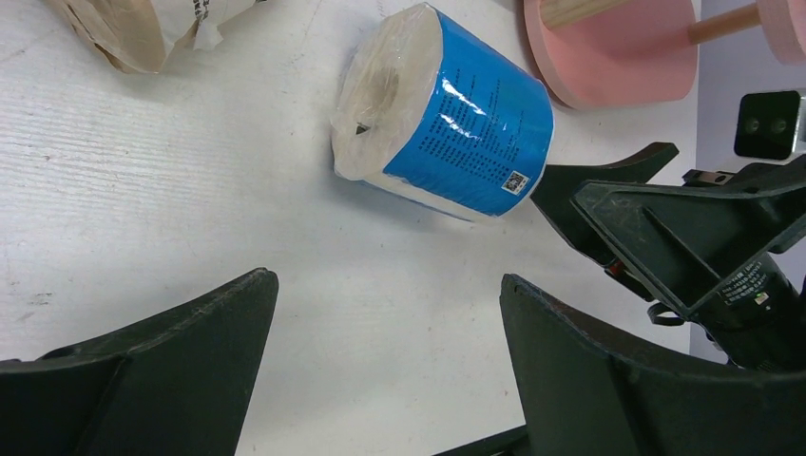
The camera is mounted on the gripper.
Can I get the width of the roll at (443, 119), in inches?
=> 3.8 in
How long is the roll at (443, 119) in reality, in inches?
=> 5.6 in
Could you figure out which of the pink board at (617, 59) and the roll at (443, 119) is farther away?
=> The pink board
